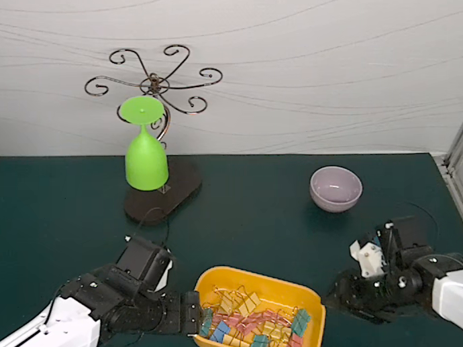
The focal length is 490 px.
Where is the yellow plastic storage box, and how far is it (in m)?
(274, 324), 0.906 m
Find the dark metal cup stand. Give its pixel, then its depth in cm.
(185, 181), 118.3 cm
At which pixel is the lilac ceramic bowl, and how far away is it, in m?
(333, 187), 1.145 m
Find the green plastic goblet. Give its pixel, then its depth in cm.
(147, 157), 91.4 cm
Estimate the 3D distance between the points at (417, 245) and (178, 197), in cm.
57.1
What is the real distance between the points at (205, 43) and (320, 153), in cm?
42.3
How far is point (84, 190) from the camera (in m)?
1.17
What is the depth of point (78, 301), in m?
0.58
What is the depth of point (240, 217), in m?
1.15
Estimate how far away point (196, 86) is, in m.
0.91
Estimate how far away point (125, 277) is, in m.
0.65
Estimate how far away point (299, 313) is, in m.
0.94
